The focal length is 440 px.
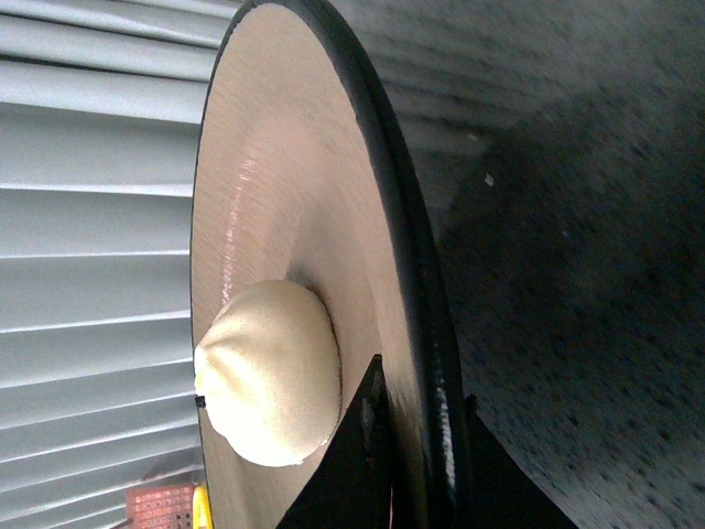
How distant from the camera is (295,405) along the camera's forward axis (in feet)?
0.435

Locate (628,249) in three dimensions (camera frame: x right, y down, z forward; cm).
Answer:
(6.8, -0.5, 10.7)

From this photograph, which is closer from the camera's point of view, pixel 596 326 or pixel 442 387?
pixel 442 387

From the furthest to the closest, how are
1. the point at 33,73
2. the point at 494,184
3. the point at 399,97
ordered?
the point at 33,73 > the point at 399,97 > the point at 494,184

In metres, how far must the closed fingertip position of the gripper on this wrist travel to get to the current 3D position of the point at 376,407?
0.022

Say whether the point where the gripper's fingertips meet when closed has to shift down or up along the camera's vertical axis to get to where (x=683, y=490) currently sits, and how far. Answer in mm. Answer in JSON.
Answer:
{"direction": "down", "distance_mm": 27}

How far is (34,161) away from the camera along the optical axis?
50.1cm

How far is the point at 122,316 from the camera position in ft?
2.324

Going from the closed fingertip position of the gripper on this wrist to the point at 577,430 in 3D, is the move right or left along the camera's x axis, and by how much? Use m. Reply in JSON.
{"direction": "right", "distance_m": 0.055}

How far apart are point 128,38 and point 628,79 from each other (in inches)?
19.51

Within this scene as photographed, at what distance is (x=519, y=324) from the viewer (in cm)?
14.1

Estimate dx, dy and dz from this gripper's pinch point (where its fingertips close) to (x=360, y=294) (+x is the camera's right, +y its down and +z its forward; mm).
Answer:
(-6, -15, 25)

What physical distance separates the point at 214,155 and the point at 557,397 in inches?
7.07

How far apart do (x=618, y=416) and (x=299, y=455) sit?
0.299ft

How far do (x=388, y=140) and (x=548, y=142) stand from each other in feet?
0.275

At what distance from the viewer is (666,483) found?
0.332 feet

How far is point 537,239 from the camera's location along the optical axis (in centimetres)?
13.3

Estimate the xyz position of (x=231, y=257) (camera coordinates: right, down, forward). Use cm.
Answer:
(-6.4, -0.7, 23.2)

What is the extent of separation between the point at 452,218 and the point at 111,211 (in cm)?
57.7

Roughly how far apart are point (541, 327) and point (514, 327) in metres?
0.011

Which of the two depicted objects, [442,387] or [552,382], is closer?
[442,387]

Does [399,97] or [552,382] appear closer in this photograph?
[552,382]

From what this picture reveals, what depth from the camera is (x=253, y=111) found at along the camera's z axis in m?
0.169

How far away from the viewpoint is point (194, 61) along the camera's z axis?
0.481 metres

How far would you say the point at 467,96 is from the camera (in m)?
0.159

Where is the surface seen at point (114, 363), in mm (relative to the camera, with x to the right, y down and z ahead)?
(-433, 169, 789)

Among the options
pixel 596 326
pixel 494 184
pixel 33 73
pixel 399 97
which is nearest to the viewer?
pixel 596 326
